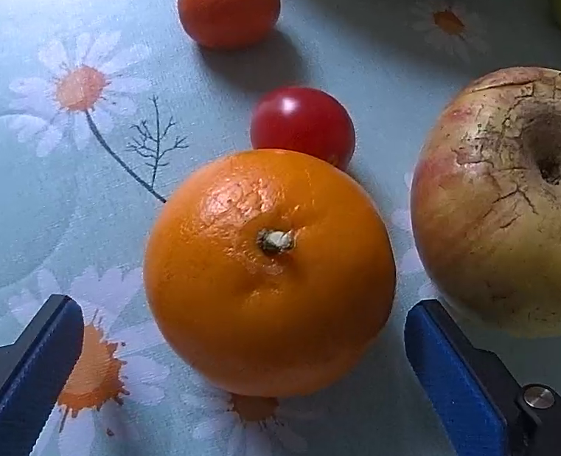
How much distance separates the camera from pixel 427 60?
17.3 centimetres

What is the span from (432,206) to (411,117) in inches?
2.71

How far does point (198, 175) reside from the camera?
0.103 metres

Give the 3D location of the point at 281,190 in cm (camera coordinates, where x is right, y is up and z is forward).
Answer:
(0.0, 0.8, 9.5)

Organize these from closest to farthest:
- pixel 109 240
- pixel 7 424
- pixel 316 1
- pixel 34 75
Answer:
pixel 7 424 → pixel 109 240 → pixel 34 75 → pixel 316 1

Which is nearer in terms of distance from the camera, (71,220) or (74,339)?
(74,339)

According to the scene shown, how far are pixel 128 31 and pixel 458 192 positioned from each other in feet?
0.479

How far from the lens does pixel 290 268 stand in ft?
0.289

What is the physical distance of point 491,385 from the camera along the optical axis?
3.05 inches

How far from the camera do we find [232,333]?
0.089 metres

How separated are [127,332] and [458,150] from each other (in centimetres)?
10.3

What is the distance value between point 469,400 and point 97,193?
12.5 cm

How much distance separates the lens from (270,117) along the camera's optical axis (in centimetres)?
12.8

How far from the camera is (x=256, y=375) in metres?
0.093

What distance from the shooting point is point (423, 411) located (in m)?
0.124

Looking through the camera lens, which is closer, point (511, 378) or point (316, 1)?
point (511, 378)

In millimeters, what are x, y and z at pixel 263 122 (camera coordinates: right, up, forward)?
(-5, 30, 129)

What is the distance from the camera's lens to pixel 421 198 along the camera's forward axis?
10.9 cm

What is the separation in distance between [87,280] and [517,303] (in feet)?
0.393

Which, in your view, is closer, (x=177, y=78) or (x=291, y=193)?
(x=291, y=193)

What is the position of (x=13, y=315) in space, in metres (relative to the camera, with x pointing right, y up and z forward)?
(-0.084, -0.030, 0.125)

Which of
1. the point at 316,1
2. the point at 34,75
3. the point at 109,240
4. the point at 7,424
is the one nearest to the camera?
the point at 7,424
